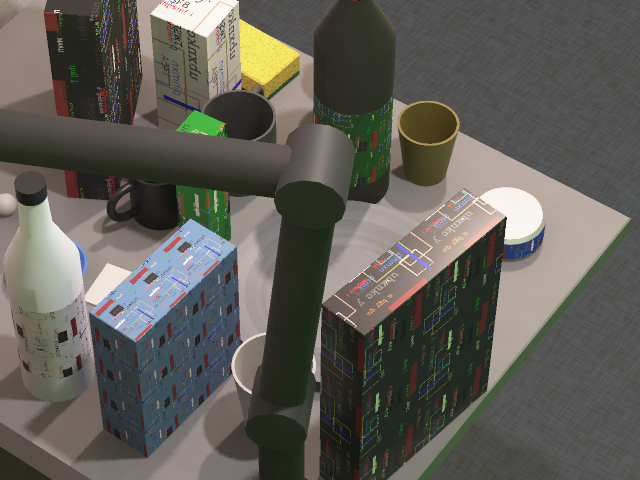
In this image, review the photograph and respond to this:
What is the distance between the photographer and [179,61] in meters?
2.304

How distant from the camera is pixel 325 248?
1711 millimetres

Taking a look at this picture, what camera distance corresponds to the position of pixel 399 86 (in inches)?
136.58

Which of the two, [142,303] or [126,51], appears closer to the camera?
[142,303]

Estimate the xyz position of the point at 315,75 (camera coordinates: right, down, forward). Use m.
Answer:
(-0.005, -0.177, 2.209)

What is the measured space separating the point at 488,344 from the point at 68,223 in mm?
521

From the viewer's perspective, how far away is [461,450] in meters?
2.985

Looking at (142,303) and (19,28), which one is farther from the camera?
(19,28)

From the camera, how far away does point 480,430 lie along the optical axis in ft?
9.868

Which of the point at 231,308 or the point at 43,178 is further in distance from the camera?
the point at 231,308

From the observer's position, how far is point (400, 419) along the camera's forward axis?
2030 mm

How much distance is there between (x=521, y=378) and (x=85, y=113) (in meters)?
1.066

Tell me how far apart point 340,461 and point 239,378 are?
136 millimetres

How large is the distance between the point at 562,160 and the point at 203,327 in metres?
1.411

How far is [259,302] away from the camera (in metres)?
2.230

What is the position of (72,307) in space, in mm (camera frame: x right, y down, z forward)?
(-248, 68, 2053)

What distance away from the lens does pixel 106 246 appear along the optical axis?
229.2 centimetres
